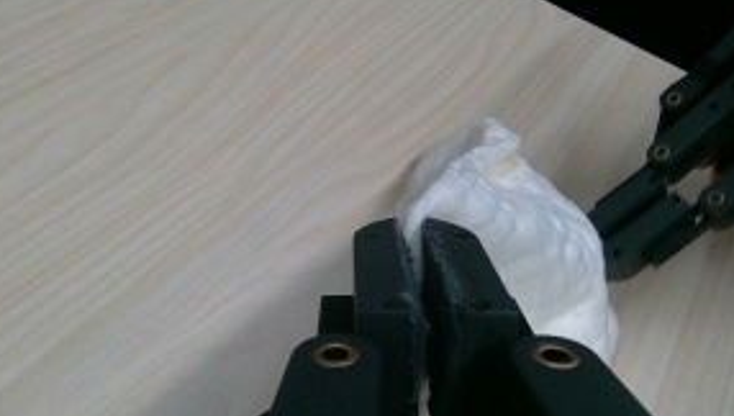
Q: What's the camera depth reading for the cloth at x=522, y=232? Answer in m.
A: 0.158 meters
Q: How far back from the lens is the spot at x=37, y=91? Answer in m.
A: 0.260 meters
Q: Distance from the cloth at x=522, y=232 to the spot at x=91, y=104? Answer in m.
A: 0.208 meters
Q: Is it more than 0.1 meters from the camera to the spot at x=288, y=407? Answer yes or no.
A: no
